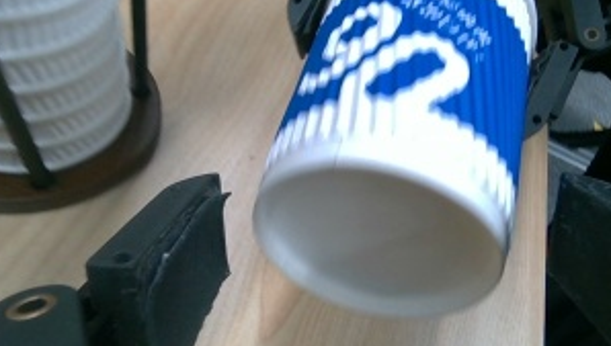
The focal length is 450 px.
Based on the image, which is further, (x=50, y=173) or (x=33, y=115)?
(x=50, y=173)

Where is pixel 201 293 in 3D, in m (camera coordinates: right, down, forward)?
(-0.019, 0.023, 0.086)

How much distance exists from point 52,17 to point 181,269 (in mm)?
111

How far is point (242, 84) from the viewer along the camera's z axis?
0.874 feet

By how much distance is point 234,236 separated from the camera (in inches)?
8.20

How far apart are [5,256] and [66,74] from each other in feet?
0.25

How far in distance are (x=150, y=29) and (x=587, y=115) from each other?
1617 mm

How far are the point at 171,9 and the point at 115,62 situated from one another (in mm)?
121

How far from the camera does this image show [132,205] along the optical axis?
0.21 metres

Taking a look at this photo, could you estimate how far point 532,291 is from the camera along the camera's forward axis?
22.5 centimetres

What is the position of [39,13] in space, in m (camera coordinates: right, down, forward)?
(-0.080, -0.048, 0.140)

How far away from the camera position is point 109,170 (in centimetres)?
20.2

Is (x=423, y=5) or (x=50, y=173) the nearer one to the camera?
(x=423, y=5)

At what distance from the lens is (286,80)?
27.7cm

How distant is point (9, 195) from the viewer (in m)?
0.18

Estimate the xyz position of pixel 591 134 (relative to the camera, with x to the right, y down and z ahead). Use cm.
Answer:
(85.6, -11.7, 126.1)

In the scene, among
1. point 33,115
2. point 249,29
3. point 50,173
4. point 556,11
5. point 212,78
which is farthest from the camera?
point 249,29

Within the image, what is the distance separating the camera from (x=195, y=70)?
26.4 centimetres

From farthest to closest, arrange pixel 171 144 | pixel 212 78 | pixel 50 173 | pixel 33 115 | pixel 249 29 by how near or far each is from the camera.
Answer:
1. pixel 249 29
2. pixel 212 78
3. pixel 171 144
4. pixel 50 173
5. pixel 33 115

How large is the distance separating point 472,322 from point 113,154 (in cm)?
18.4

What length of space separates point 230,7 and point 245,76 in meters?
0.07

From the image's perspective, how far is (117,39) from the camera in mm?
184
